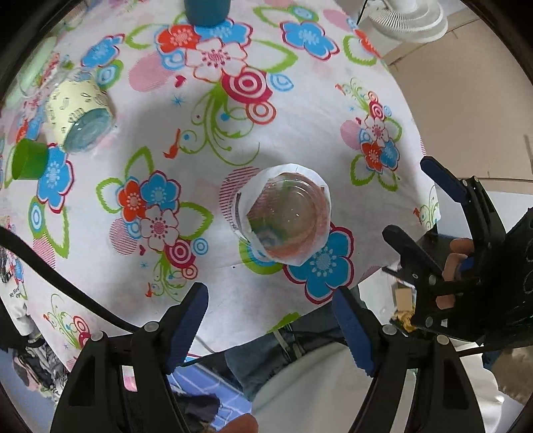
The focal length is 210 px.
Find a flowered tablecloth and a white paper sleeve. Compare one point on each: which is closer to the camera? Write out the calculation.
Flowered tablecloth: at (217, 140), depth ≈ 17.8 cm
White paper sleeve: at (286, 218), depth ≈ 13.0 cm
Compare the depths: 13.0 < 17.8
Closer to the camera: white paper sleeve
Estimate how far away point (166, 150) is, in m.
0.17
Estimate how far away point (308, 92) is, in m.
0.19
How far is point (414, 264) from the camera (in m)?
0.11
